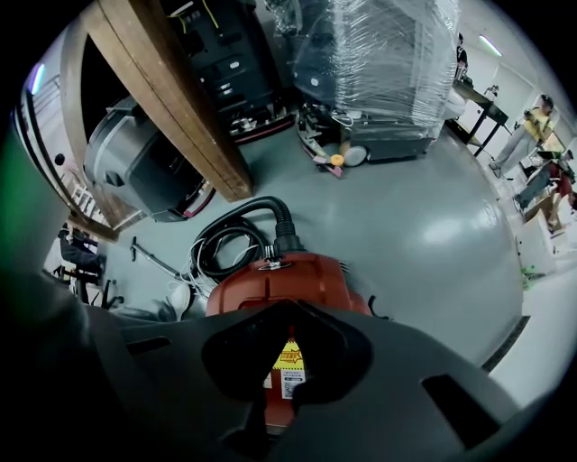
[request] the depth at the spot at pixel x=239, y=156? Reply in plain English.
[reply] Close to 597 mm.
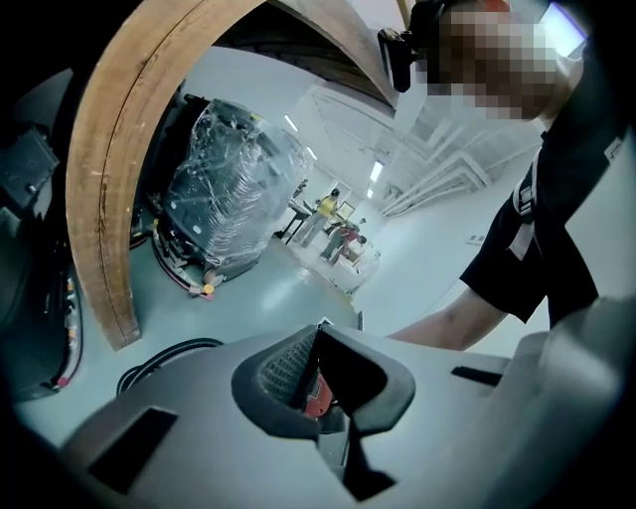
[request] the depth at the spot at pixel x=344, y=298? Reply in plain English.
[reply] Close to 2561 mm.
